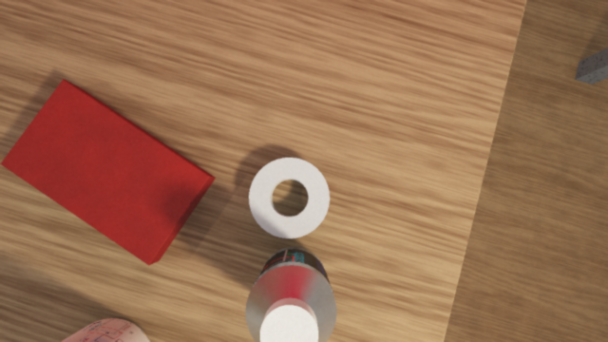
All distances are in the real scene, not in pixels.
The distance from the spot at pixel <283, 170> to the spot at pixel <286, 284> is 11 cm.
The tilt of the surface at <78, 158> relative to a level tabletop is 0 deg.
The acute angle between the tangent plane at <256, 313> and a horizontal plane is 57 deg.
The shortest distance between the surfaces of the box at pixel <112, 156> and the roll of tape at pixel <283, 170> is 3 cm.
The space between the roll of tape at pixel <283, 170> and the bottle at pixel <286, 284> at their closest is 1 cm.
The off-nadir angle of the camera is 5 deg.
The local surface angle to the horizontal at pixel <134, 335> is 90 deg.
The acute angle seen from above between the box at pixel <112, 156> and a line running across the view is 33 deg.
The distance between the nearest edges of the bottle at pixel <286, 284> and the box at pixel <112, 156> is 8 cm.
